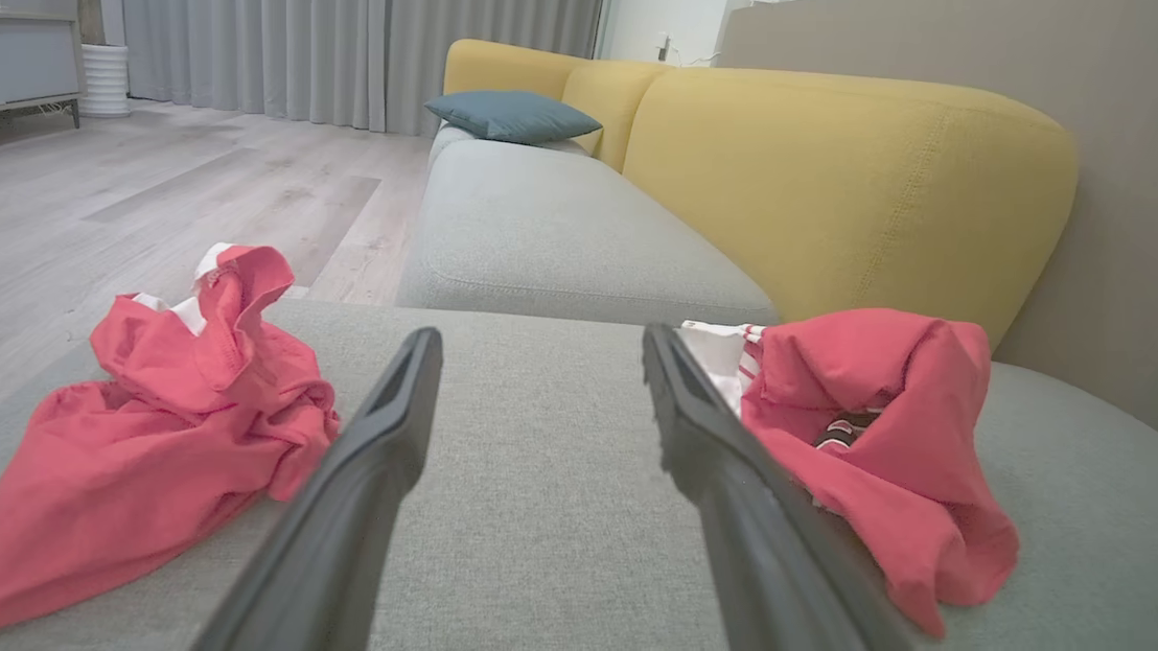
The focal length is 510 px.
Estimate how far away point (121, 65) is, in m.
2.60
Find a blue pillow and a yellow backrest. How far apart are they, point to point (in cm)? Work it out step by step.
Blue pillow: at (508, 116), depth ≈ 167.6 cm
Yellow backrest: at (879, 189), depth ≈ 66.4 cm
Offset across the image ≈ 71.2 cm
Depth offset = 167.6 − 66.4 = 101.2 cm
Distance = √(offset across the image² + depth offset²) = √(71.2² + 101.2²) = 123.7 cm
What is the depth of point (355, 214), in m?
1.84
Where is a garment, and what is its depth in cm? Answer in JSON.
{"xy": [870, 382], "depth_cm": 28.8}
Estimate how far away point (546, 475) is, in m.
0.30
